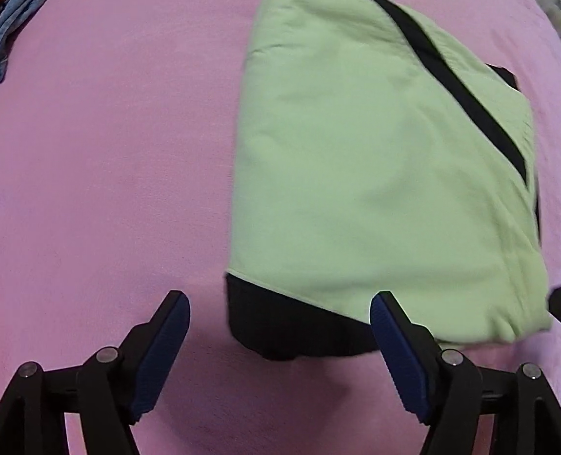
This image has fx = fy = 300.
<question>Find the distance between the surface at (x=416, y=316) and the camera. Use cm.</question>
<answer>Approximately 19.0 centimetres.</answer>
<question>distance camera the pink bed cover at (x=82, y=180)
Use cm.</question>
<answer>Somewhere near 19.7 centimetres.</answer>
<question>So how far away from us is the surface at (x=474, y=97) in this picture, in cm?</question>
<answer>22.8 centimetres.</answer>
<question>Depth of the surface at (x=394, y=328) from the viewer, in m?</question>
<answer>Its depth is about 0.091 metres.</answer>
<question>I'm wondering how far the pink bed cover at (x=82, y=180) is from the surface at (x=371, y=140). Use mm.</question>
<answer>Close to 222 millimetres.</answer>
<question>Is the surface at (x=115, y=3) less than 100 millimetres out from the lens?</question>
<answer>No.</answer>
